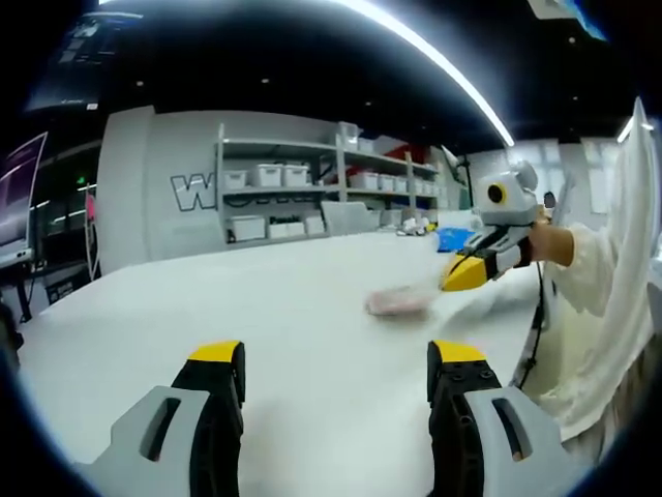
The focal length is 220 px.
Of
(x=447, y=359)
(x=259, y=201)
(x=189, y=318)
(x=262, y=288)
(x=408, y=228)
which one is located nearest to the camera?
(x=447, y=359)

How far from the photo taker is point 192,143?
6.694 feet

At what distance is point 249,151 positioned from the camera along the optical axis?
2.163 meters

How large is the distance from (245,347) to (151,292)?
0.334 meters

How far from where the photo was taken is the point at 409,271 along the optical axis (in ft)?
1.494

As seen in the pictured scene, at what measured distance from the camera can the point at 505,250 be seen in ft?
0.567

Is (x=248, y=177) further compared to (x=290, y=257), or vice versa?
(x=248, y=177)

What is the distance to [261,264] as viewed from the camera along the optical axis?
0.628 m

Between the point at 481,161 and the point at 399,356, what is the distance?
5851 mm

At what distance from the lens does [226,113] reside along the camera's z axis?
2243mm

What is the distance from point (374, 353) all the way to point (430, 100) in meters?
4.137

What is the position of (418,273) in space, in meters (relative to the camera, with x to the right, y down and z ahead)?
(0.171, 0.052, 0.436)

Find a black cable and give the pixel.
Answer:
(536, 311)

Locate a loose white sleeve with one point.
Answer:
(595, 311)

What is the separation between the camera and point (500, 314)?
0.667ft

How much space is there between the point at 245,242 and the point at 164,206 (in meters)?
1.113

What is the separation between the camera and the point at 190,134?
200.4cm

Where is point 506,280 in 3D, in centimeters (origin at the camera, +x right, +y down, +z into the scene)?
(31.8, 5.8, 31.8)

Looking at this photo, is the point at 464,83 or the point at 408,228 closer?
the point at 408,228
